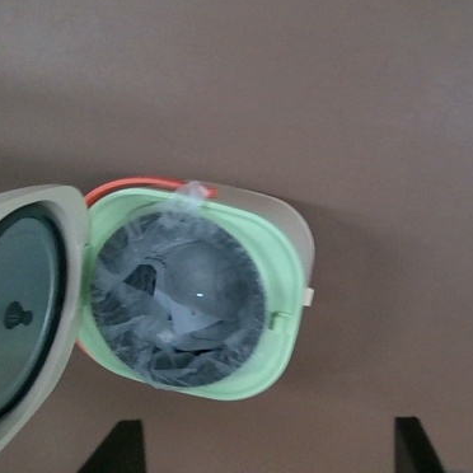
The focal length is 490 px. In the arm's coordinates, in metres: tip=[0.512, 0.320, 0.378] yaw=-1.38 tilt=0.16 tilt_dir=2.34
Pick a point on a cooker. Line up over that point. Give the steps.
Cooker: at (191, 294)
Where the gripper would land: (344, 223)
Offset right in the picture ≈ -0.102 m
Offset up in the picture ≈ -0.023 m
Picture right, in the arm's axes = (cos(yaw), sin(yaw)) = (cos(-1.38), sin(-1.38)) = (0.190, -0.982)
Picture up, in the arm's axes = (-sin(yaw), cos(yaw)) = (0.982, 0.190)
Move = offset right × picture right + offset up × picture up = -0.102 × (0.190, -0.982) + (-0.023) × (0.982, 0.190) = (-0.042, 0.096) m
New position = tip + move = (0.512, 0.320) + (-0.042, 0.096) = (0.470, 0.416) m
Length of the move = √((-0.042)² + 0.096²) = 0.105 m
Lined up to begin with (within 0.02 m)? 0.105 ≥ 0.02, so no
